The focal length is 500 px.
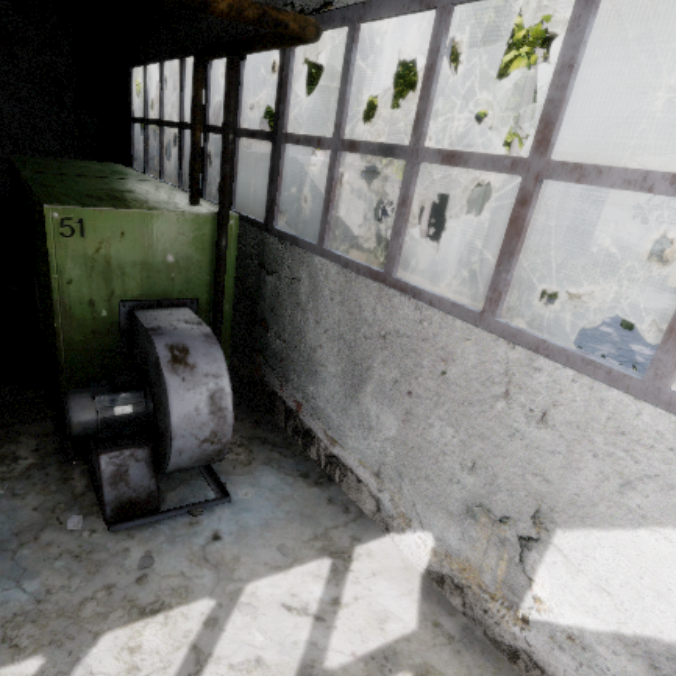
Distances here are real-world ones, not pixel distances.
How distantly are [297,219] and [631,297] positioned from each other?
1360 centimetres

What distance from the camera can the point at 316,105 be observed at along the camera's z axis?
2277cm

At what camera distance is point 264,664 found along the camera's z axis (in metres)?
3.76

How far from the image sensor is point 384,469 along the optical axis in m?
5.45

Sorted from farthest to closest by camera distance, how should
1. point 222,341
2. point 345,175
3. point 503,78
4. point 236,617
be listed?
point 345,175
point 503,78
point 222,341
point 236,617

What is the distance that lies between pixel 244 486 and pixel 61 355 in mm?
2570

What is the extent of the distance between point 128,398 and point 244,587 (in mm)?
2190

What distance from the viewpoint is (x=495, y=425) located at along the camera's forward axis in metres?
4.26

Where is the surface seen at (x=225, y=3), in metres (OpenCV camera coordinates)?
(-0.71, -2.01, 3.22)

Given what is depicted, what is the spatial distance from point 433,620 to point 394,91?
914 cm

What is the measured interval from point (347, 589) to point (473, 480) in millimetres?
1621

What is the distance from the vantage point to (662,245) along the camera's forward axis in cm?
2463

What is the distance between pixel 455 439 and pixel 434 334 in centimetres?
98

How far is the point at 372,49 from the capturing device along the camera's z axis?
40.7ft

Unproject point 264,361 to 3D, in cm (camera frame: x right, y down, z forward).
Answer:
(-116, 39, 764)

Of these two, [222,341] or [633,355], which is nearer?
[222,341]

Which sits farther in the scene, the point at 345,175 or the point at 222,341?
the point at 345,175

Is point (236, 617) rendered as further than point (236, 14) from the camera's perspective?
Yes

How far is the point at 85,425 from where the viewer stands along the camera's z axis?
462 centimetres

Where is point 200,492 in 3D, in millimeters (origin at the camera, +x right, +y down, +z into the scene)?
(-1631, 1836, 5588)

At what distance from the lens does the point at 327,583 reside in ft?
15.3

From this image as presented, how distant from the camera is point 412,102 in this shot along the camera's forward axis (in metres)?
10.5

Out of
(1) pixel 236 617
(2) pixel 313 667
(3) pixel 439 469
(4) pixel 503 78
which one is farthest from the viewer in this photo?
(4) pixel 503 78
